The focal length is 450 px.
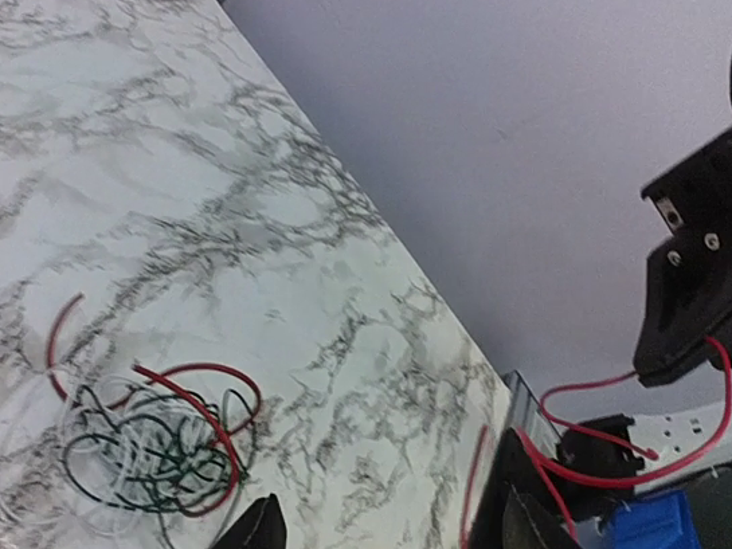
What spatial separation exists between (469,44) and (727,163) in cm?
43.1

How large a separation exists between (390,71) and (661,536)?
0.75 meters

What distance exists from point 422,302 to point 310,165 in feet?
0.65

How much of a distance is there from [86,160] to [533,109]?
46.4 centimetres

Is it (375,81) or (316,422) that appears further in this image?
(375,81)

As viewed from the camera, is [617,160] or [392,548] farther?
[617,160]

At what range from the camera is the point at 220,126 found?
41.2cm

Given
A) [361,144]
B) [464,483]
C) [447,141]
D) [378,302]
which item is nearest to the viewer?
[464,483]

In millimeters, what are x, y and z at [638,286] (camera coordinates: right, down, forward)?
(342, 14, 499)

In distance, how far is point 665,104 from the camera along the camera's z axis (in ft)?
1.37

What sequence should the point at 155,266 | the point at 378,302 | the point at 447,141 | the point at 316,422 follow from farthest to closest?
the point at 447,141, the point at 378,302, the point at 316,422, the point at 155,266

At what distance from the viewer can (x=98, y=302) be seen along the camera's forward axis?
0.24m

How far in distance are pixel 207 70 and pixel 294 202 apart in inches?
7.30

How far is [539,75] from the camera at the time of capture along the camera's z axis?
0.47 m

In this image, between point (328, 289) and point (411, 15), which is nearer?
point (328, 289)

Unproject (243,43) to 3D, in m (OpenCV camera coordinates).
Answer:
(-0.164, -0.304, 0.533)

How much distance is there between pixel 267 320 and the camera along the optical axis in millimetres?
334

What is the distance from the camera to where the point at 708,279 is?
0.416ft

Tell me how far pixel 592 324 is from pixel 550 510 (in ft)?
0.87

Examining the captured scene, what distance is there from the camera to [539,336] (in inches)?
22.75

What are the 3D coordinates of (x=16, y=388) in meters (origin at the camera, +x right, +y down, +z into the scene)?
(-0.178, 0.056, 0.178)

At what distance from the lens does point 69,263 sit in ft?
0.77

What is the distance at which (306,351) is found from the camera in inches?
13.61
